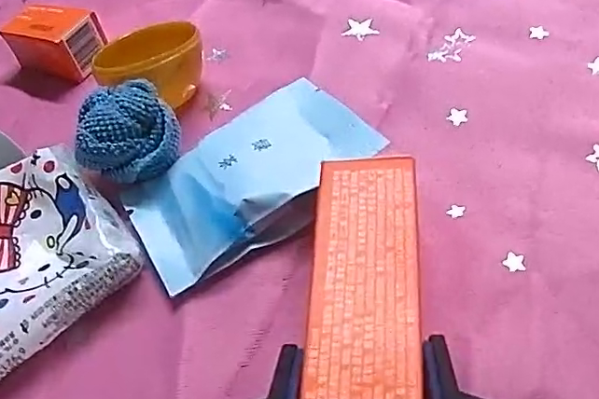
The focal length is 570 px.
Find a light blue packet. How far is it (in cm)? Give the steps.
Pixel: (264, 171)
Edge pixels: (145, 251), (357, 115)
Apparent size = sqrt((357 - 145)**2 + (251 - 115)**2) = 252 px
Real size ~ 7.3 cm
Depth = focal length * real size / apparent size = 570 * 7.3 / 252 = 16.5 cm
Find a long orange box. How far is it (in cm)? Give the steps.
Pixel: (367, 255)
Edge pixels: (304, 353), (421, 359)
Apparent size = sqrt((421 - 304)**2 + (359 - 353)**2) = 117 px
Real size ~ 2.3 cm
Depth = focal length * real size / apparent size = 570 * 2.3 / 117 = 11.2 cm
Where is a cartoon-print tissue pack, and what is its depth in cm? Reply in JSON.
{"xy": [12, 274], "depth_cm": 14.3}
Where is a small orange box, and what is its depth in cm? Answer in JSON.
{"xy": [49, 36], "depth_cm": 20.9}
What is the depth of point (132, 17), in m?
0.251
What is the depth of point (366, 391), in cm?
10.3
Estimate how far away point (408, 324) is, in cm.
11.1
